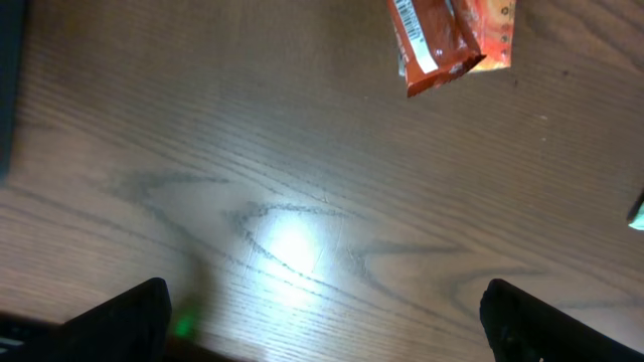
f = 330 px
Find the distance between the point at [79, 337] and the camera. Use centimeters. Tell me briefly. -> The point at [79, 337] appears at a camera distance of 6.3 centimeters.
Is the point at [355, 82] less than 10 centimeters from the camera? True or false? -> False
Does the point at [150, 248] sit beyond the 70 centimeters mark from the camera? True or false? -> False
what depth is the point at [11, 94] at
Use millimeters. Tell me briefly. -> From where the picture was taken, the point at [11, 94] is about 247 millimeters away.
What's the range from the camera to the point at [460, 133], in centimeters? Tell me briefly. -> Relative to the camera, the point at [460, 133] sits at a depth of 26.4 centimeters.
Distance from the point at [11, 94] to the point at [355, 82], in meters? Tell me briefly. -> Between the point at [355, 82] and the point at [11, 94], the distance is 0.263 meters.
